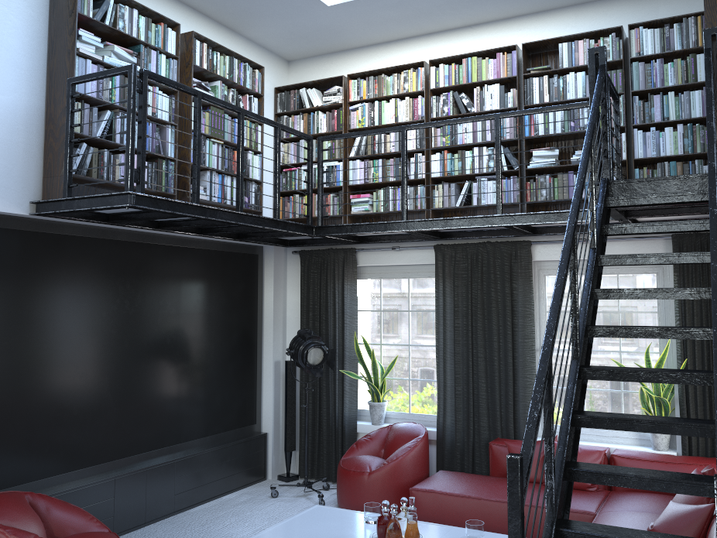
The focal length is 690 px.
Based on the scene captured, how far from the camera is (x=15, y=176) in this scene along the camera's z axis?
4648 millimetres

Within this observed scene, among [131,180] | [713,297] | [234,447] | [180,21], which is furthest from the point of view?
[234,447]

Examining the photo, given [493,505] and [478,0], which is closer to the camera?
[493,505]

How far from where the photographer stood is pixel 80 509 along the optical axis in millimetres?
4438

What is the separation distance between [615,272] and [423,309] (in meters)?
1.87

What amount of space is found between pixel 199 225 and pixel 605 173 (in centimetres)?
313

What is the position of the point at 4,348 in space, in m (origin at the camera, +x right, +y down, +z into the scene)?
(-2.41, 0.54, 4.70)

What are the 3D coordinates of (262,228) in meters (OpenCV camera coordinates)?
(-0.78, -0.33, 5.63)

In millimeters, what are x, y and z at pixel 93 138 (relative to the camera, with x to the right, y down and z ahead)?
(-1904, -935, 4901)

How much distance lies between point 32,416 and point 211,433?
1.98 meters

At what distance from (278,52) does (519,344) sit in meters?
3.99

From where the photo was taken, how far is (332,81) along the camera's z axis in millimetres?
7142

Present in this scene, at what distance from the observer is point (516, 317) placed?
20.5 feet

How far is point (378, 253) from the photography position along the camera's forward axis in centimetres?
701

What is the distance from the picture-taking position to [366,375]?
690 centimetres

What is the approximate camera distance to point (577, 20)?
6156mm

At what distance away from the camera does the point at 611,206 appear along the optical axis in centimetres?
385

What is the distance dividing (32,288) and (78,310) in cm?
43

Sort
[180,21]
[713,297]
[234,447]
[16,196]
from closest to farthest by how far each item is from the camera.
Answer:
[713,297] < [16,196] < [180,21] < [234,447]

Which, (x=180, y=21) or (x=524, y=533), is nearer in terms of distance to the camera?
(x=524, y=533)

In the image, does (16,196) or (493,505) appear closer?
(16,196)

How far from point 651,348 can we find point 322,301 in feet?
10.4

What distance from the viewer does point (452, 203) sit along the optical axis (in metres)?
6.36
